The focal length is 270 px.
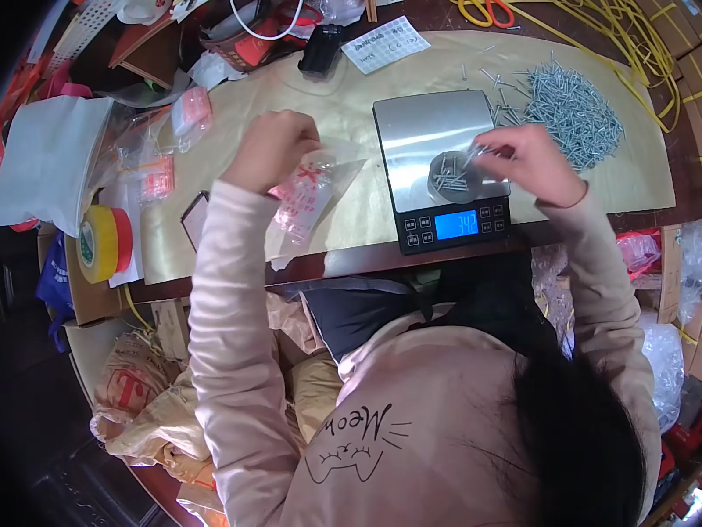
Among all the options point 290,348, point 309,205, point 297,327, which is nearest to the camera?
point 309,205

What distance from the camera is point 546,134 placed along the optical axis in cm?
19.0

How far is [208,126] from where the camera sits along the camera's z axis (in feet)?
1.247

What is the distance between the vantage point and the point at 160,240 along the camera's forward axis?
1.424ft

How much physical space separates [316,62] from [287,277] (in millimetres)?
357

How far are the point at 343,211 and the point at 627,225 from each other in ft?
1.780

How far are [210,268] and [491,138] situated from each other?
304 mm

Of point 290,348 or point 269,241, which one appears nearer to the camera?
point 269,241

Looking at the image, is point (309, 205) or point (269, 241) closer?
point (309, 205)

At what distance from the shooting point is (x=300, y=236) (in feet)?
1.265

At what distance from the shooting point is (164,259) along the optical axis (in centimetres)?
43.5

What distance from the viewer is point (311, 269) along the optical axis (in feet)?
1.334

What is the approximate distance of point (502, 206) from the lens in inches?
12.86

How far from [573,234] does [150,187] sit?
26.04 inches

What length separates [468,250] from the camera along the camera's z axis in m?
0.356

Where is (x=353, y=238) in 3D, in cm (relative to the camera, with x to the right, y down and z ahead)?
(0.3, -3.5, 38.7)

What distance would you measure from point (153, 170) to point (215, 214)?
1.124 ft

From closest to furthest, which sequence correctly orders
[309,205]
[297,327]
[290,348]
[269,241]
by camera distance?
[309,205] < [269,241] < [297,327] < [290,348]

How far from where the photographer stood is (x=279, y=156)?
0.738ft

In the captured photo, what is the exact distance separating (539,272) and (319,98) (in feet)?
2.951

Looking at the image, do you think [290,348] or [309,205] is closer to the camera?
[309,205]

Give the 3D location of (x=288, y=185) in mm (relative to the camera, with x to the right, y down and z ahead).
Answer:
(-81, -98, 329)

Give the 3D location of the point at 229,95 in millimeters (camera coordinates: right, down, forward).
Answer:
(-235, -308, 393)
